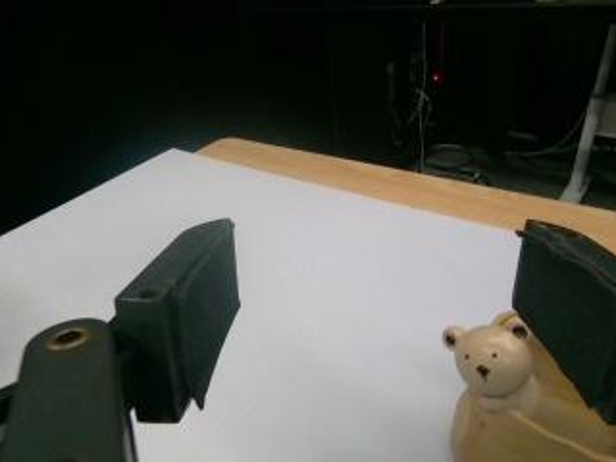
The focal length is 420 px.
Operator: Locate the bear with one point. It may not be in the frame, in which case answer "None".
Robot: (489, 368)
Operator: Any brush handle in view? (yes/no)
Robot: No
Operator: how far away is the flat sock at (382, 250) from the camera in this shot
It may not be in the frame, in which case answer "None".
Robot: None
